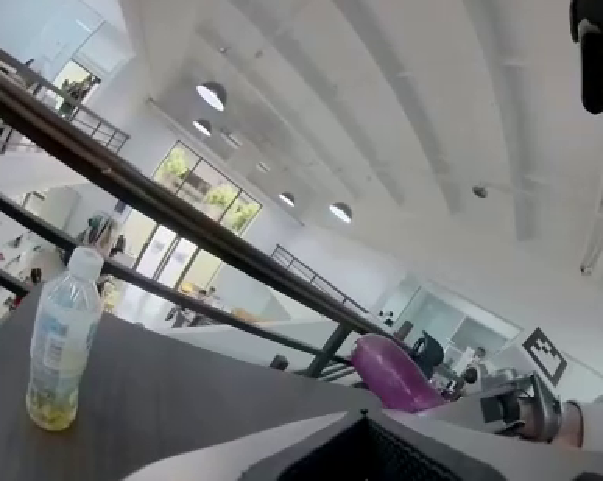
Please tell me the depth of point (398, 288) as seen from the camera. Measure in millimeters. Answer in JSON. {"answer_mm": 4594}
Of point (345, 324) and point (156, 206), is the latter farther from the camera? Answer in JSON. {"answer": false}
Could you estimate how far point (472, 349) is from the camera? Measure in millimeters. Answer in JSON. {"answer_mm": 3506}
Point (398, 288) from point (197, 431), distance? Measure in millimeters. Answer in JSON. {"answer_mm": 4879}
In terms of distance from the camera, by what margin does point (404, 120) exceed point (195, 363)? Measure in millimeters. Answer in JSON. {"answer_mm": 2739}
Estimate the camera's range to point (197, 431). Measure in millimeters. Answer in JSON. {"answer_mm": 295}
